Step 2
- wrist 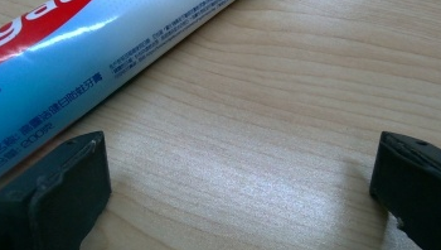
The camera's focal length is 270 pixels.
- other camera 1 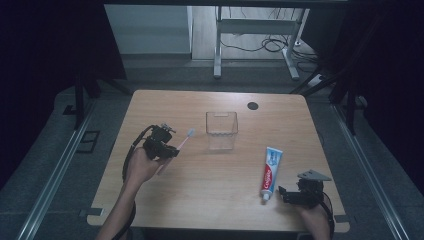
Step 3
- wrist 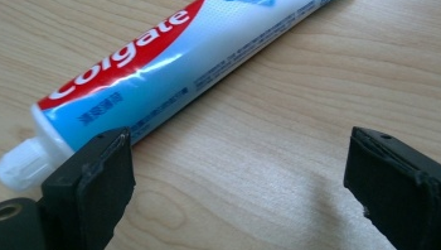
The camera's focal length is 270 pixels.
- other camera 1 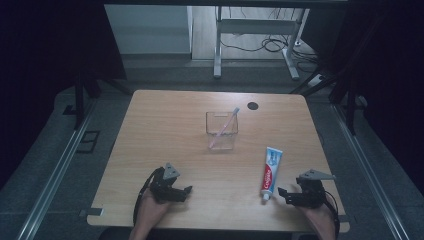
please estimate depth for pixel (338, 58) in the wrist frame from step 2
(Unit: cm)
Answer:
12.6 centimetres
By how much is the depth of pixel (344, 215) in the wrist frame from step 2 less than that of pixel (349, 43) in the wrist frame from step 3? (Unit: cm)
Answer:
5.9 centimetres
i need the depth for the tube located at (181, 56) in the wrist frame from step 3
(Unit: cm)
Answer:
11.9 centimetres
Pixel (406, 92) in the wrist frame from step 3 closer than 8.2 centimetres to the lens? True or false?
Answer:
false
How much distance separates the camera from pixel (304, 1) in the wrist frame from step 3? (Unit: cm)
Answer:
14.8 centimetres
